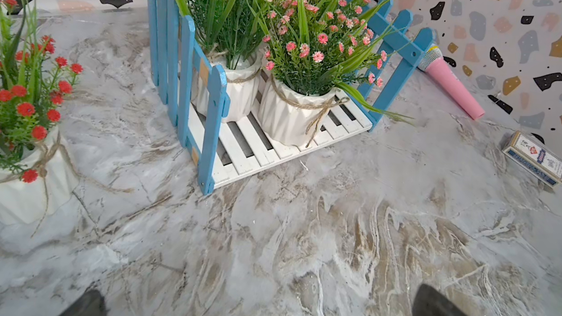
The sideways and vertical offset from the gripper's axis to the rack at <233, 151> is 0.033 meters left and 0.107 meters down.
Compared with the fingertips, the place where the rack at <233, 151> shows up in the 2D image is higher.
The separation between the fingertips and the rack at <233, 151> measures 0.292 meters.
